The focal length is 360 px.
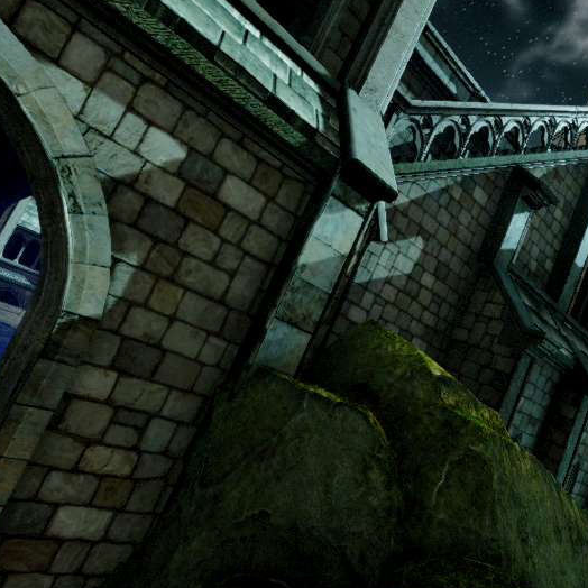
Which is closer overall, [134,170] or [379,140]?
[134,170]

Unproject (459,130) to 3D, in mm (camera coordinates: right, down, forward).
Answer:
(3380, -3353, 7158)

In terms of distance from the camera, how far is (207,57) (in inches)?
130

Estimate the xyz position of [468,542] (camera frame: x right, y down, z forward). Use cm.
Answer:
(126, 178, 268)

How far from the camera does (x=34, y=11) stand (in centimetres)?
281

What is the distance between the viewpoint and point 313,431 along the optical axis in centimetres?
322

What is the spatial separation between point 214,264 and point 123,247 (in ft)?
2.97

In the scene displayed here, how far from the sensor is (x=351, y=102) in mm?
4517

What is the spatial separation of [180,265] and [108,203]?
868 mm

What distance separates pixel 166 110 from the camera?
3.39 metres

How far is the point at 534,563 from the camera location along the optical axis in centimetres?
277

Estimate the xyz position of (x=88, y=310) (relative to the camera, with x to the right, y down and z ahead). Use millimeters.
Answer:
(-1881, 138, 3297)

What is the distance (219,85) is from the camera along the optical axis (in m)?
3.40

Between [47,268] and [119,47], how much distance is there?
6.88 feet

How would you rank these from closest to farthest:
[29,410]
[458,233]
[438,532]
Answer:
[438,532], [29,410], [458,233]

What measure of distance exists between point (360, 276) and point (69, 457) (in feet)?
16.3

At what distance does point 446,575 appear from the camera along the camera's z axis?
2.47 m

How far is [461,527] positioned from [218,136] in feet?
13.2

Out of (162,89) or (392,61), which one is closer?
(162,89)

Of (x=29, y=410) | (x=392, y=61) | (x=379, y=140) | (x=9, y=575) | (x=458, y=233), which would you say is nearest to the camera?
(x=29, y=410)

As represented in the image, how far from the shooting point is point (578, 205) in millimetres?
9913

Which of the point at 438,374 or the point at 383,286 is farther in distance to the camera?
the point at 383,286

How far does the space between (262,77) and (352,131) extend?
1.17 m
